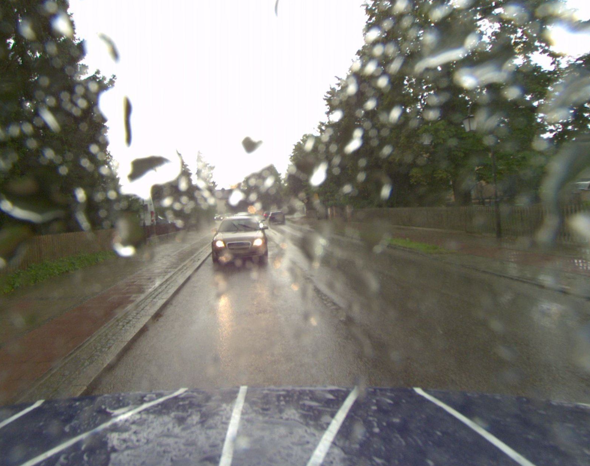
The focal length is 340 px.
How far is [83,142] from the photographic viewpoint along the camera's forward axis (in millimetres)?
8072

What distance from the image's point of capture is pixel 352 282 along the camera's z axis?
7850mm

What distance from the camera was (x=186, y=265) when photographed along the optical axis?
1013 cm

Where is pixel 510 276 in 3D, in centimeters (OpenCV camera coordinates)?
(452, 91, 816)

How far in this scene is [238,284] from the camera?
781 cm

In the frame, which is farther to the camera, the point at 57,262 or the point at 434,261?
the point at 434,261

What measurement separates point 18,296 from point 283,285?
5.67 m

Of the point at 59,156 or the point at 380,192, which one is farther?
the point at 380,192

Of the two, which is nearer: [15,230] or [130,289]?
[130,289]

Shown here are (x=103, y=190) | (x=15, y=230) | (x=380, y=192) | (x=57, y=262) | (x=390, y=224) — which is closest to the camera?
(x=57, y=262)

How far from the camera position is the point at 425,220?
17.4m

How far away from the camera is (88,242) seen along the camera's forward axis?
994 centimetres

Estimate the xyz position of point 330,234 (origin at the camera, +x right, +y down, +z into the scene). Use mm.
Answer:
(1914, 52, 21057)

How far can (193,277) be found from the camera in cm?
854

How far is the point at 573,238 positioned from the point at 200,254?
1129cm

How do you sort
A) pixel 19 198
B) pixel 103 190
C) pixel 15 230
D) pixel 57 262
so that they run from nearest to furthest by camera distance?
pixel 19 198 < pixel 57 262 < pixel 15 230 < pixel 103 190

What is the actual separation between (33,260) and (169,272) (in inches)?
128

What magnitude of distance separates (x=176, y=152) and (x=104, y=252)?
98.1 ft

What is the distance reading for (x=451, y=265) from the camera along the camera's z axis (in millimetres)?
9658

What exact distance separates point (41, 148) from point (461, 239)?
50.3 feet

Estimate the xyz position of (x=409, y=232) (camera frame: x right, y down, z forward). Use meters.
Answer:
(5.38, -0.05, 17.70)

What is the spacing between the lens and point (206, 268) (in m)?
10.1

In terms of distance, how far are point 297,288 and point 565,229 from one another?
26.0 ft
